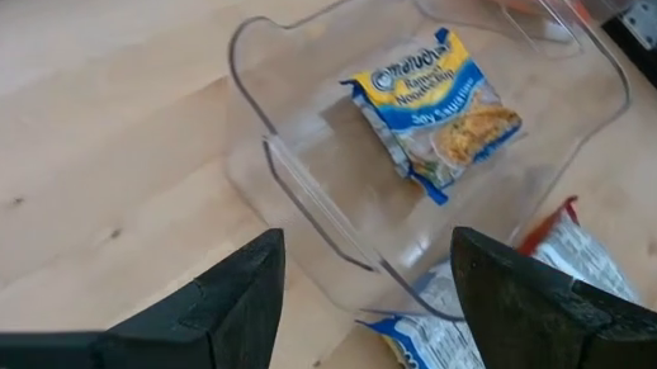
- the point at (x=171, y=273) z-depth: 23.2 cm
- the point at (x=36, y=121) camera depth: 23.3 cm
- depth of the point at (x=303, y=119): 29.9 cm
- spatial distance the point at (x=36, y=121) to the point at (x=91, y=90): 3.5 cm
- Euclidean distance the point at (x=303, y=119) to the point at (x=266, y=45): 6.6 cm
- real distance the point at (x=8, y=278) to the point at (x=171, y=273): 7.6 cm
